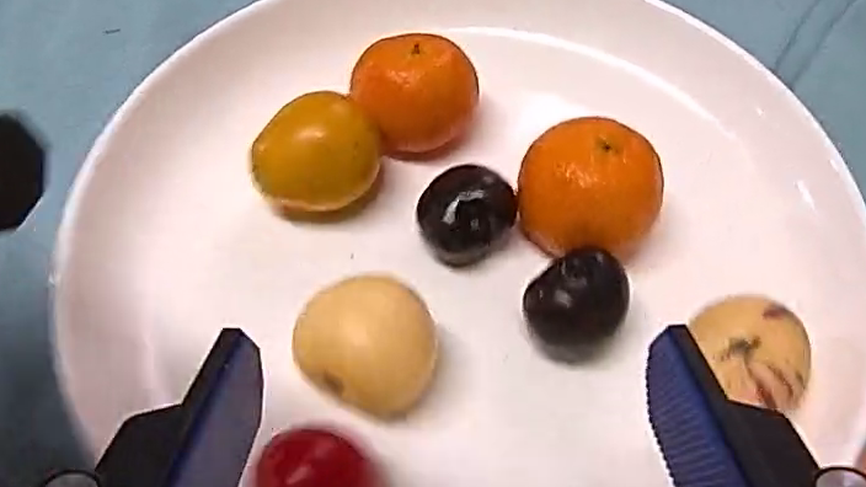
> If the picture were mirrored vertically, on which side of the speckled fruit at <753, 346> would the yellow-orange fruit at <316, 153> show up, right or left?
left
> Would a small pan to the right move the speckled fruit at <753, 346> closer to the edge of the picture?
no
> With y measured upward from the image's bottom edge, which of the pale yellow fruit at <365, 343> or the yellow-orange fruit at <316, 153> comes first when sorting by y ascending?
the pale yellow fruit
